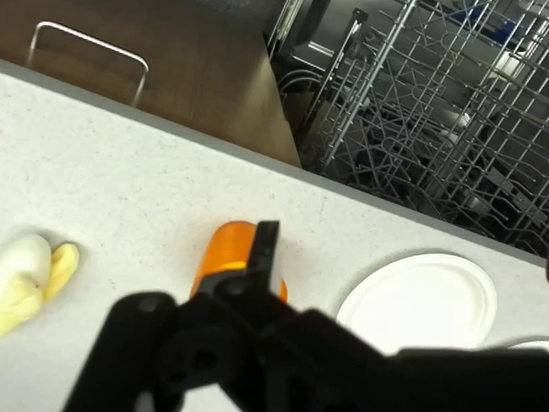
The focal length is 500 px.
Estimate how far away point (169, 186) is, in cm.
43.8
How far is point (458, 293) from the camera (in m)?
0.545
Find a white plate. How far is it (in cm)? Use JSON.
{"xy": [422, 305], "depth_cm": 54.5}
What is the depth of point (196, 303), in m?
0.117
